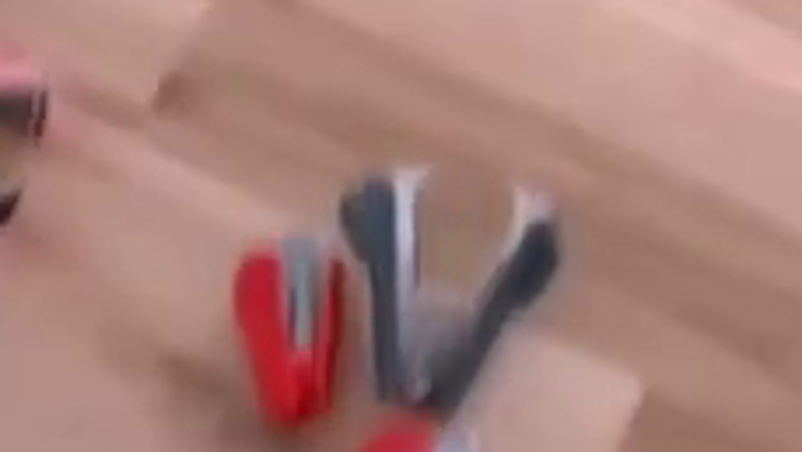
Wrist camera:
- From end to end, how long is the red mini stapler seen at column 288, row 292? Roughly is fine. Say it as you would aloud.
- Forty-six millimetres
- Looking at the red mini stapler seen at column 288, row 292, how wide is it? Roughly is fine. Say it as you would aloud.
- Twenty-four millimetres
